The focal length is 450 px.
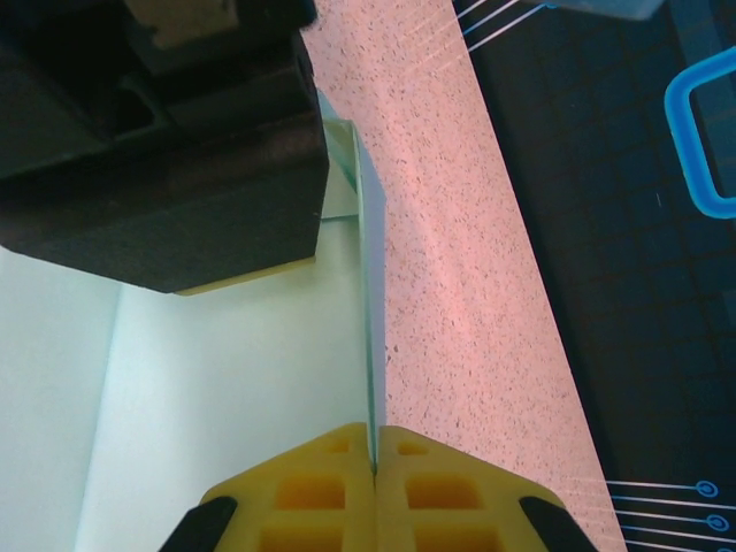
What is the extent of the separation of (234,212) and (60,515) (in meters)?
0.13

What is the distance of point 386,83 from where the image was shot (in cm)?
33.7

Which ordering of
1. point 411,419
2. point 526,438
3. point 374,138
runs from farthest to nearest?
1. point 526,438
2. point 374,138
3. point 411,419

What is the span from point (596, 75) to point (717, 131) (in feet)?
0.37

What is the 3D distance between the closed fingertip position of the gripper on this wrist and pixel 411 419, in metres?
0.19

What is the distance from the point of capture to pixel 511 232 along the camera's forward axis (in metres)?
0.44

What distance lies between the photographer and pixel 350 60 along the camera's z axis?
0.31 meters

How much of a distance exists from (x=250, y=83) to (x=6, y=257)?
13.6cm

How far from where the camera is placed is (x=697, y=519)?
458 millimetres

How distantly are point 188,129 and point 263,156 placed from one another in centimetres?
1.2

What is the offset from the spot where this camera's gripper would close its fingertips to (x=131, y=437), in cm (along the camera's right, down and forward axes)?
(-8.6, 2.1, 6.5)

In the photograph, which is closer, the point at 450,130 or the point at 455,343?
the point at 455,343

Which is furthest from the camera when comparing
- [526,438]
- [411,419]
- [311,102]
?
[526,438]

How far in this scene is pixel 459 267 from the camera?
0.36 meters

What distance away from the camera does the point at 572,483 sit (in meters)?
0.42

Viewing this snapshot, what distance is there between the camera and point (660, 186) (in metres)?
0.41

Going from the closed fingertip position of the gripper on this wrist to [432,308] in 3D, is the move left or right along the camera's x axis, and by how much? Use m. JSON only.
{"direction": "right", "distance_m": 0.043}

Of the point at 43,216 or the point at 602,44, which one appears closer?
the point at 43,216

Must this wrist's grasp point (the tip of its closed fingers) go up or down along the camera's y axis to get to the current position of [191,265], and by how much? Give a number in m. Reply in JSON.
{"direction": "up", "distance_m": 0.038}

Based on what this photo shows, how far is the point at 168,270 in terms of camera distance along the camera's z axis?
98 mm

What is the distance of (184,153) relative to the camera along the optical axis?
0.234 feet

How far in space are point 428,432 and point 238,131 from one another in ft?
0.83

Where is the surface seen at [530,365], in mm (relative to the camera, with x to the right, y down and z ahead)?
(148, 77, 411)

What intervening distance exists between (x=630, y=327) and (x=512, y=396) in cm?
17.3

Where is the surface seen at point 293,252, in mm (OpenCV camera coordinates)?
(-17, -7, 104)

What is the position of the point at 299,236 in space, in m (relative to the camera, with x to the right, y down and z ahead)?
(-0.015, -0.009, 0.096)

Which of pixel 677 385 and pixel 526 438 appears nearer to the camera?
pixel 526 438
